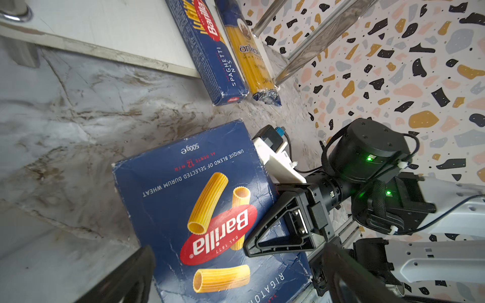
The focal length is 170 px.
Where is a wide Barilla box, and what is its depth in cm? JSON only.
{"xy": [206, 44], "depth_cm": 28.0}
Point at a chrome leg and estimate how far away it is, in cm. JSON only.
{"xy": [341, 25], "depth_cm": 35.4}
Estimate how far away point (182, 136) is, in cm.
30.7
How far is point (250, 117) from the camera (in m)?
0.459
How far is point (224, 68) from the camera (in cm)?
28.6
